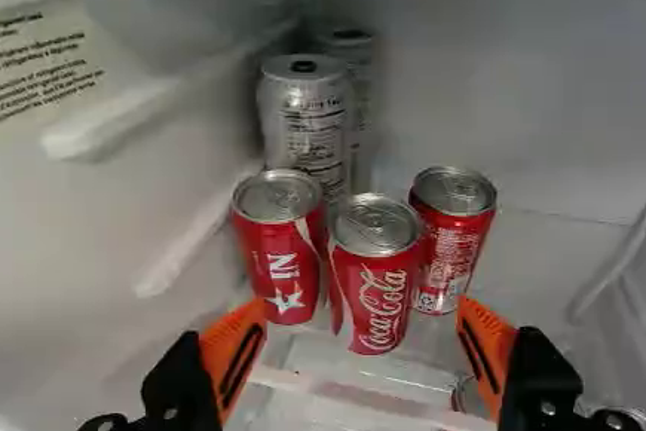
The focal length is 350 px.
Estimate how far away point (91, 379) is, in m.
0.170
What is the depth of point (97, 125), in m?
0.142
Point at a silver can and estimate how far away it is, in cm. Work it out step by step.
Pixel: (306, 100)
Endpoints: (263, 129), (349, 129)
Apparent size = 349 - 263 = 86 px
Physical size: about 6.0 cm
Distance = focal length * physical size / apparent size = 350 * 6.0 / 86 = 24.4 cm
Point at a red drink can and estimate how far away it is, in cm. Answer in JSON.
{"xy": [455, 201], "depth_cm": 22.9}
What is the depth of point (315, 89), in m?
0.229
